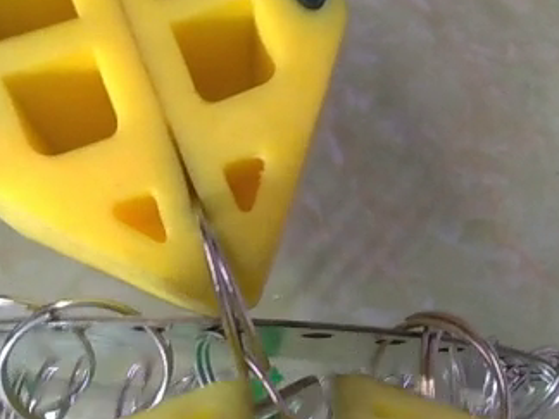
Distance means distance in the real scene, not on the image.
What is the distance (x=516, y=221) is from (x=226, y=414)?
25.0cm

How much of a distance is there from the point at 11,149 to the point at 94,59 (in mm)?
13

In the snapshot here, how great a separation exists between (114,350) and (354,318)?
0.093 meters

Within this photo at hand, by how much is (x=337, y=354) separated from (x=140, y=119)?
0.652ft

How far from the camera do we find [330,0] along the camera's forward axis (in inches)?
3.04

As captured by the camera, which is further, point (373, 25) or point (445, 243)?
point (373, 25)

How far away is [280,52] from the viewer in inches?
3.01

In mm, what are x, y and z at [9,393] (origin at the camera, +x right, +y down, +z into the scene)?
(-93, 63, 237)

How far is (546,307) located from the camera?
282 millimetres

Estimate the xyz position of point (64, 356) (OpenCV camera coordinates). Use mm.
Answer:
(-78, 53, 249)

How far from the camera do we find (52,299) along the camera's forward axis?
0.264 metres

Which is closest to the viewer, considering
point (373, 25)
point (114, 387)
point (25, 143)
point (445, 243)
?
point (25, 143)

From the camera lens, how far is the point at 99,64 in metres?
0.073

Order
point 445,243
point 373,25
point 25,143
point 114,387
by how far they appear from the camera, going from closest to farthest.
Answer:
point 25,143, point 114,387, point 445,243, point 373,25

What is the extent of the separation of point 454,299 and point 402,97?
10.8 cm

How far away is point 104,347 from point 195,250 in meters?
0.188

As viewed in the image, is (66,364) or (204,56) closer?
(204,56)

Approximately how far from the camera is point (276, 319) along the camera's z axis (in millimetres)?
268

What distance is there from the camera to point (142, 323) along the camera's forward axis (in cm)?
24.5

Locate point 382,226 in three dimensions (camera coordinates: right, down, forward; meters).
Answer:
(0.045, 0.007, 0.295)

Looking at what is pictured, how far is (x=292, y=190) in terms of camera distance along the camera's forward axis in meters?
0.080

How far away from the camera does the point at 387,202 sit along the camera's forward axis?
0.302 metres

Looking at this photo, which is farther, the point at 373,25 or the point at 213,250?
the point at 373,25
